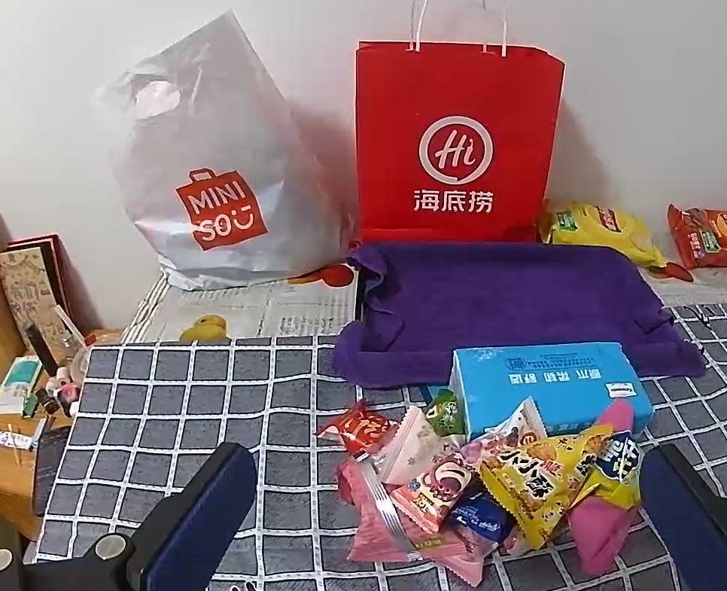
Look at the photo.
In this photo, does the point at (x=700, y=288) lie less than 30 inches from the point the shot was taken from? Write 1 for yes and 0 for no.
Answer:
1
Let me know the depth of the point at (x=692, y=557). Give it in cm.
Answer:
Around 6.3 centimetres
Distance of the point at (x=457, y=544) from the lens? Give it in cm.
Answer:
Around 26.2 centimetres
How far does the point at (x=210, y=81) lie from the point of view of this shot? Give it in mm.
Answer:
Around 396 millimetres
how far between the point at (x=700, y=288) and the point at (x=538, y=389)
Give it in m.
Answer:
Around 0.400 metres
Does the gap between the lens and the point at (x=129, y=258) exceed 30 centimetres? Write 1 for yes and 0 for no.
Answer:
1
